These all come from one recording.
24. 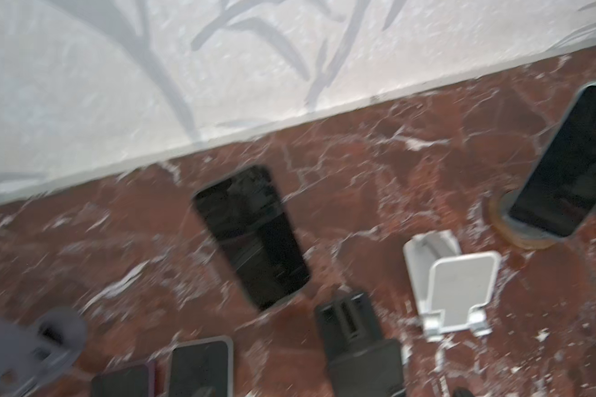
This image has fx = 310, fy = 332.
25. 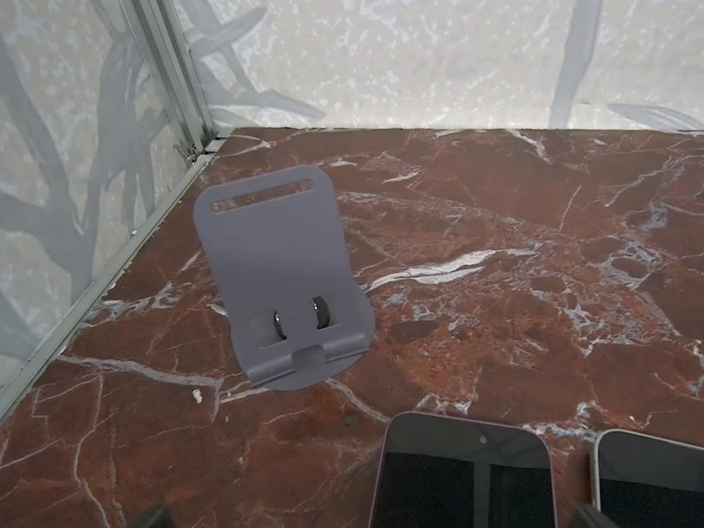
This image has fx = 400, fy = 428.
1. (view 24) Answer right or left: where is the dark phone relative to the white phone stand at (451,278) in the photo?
Left
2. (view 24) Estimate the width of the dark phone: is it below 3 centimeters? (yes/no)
No
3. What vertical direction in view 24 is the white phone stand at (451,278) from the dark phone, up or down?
Down
